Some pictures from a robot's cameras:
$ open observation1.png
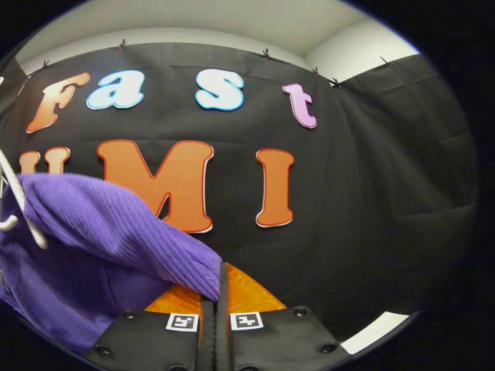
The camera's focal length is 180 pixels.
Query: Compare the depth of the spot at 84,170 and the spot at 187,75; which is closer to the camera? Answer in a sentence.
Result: Between the spot at 84,170 and the spot at 187,75, the one more in the foreground is the spot at 84,170.
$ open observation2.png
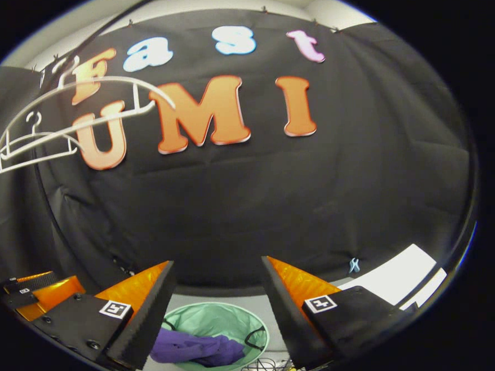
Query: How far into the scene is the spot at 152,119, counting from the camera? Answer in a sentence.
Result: Judging by eye, the spot at 152,119 is 63.8 cm from the camera.
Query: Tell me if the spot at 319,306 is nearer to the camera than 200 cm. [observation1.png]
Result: yes
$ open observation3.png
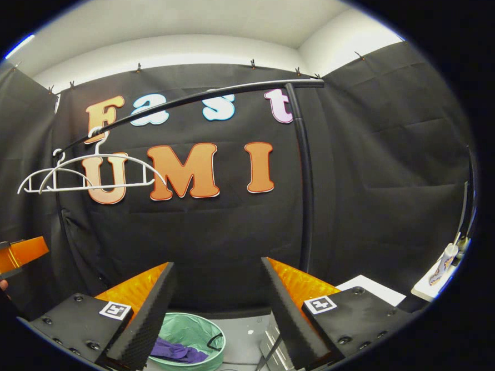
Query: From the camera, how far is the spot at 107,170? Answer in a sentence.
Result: Judging by eye, the spot at 107,170 is 80.7 cm from the camera.
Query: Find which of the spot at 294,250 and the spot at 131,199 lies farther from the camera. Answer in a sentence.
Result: Out of the spot at 294,250 and the spot at 131,199, the one further from the camera is the spot at 294,250.
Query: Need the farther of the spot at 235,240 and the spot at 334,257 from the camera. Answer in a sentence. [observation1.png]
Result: Between the spot at 334,257 and the spot at 235,240, the one that lies farther from the camera is the spot at 334,257.
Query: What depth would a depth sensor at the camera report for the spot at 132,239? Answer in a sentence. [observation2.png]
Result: Relative to the camera, the spot at 132,239 sits at a depth of 74.2 cm.
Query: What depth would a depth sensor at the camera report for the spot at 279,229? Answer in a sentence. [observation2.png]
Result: The estimated depth of the spot at 279,229 from the camera is 88.0 cm.
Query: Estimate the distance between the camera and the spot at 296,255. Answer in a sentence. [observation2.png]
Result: The camera is separated from the spot at 296,255 by 95.4 cm.
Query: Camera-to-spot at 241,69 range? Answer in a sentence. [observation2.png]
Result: The depth at the spot at 241,69 is 66.0 cm.
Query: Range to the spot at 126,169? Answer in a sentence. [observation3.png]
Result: The spot at 126,169 sits 84.7 cm from the camera.
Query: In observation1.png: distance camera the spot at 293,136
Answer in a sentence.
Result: Relative to the camera, the spot at 293,136 sits at a depth of 77.3 cm.
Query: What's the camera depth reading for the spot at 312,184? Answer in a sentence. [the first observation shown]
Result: The depth of the spot at 312,184 is 77.7 cm.
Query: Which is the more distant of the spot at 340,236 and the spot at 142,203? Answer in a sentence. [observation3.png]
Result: Of the spot at 340,236 and the spot at 142,203, the camera is farther from the spot at 340,236.
